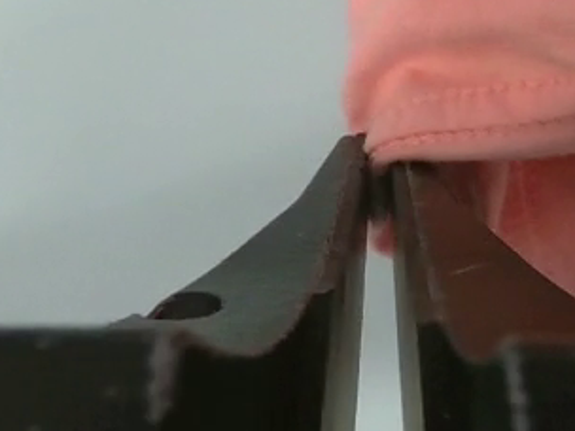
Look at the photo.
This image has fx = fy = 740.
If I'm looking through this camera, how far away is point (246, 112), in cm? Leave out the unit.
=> 18.4
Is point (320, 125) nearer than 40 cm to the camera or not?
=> yes
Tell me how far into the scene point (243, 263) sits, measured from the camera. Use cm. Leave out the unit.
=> 9.6
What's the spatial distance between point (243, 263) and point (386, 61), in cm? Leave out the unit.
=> 7.0
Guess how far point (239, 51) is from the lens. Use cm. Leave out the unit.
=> 18.0
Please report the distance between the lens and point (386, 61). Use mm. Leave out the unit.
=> 149
